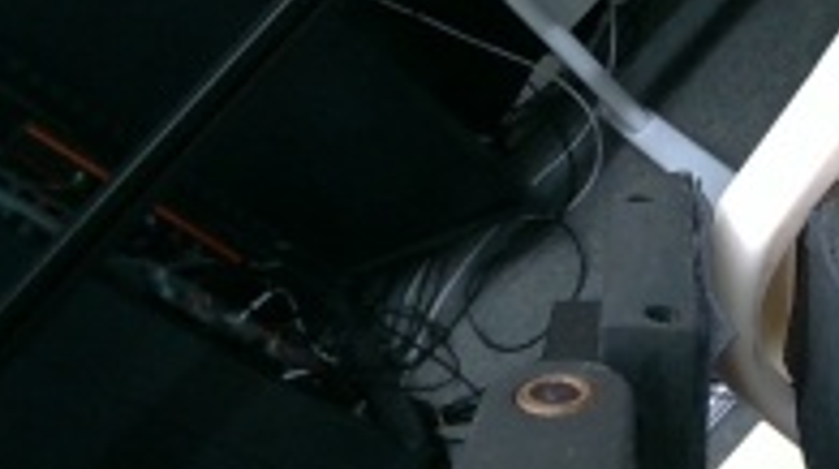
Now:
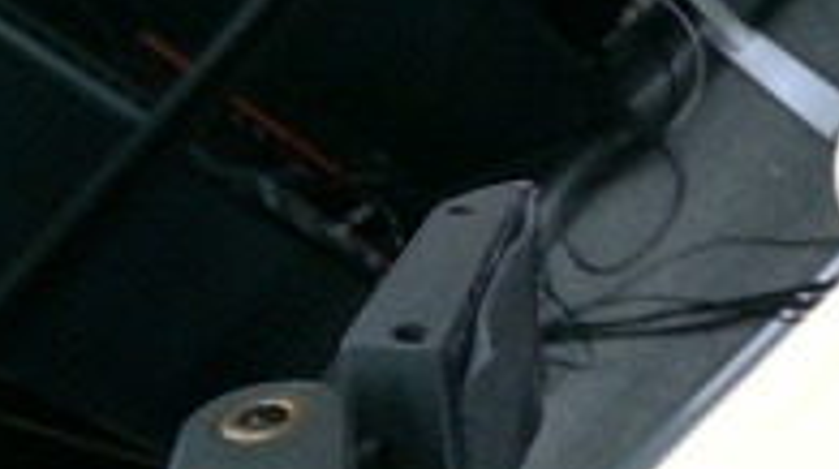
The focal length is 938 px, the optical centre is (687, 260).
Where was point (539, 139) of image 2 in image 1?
[443, 221]
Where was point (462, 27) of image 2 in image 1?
[364, 116]
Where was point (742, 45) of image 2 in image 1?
[638, 126]
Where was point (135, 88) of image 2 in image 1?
[17, 180]
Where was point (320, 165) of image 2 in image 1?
[216, 252]
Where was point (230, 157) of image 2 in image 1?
[120, 248]
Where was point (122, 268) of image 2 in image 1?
[15, 376]
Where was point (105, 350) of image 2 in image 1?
out of view
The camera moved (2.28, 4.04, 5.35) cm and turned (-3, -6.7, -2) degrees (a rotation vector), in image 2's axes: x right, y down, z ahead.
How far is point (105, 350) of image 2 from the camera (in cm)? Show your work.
Same point in image 1: out of view, so can't triangulate
Depth by eye ≈ 108.9 cm
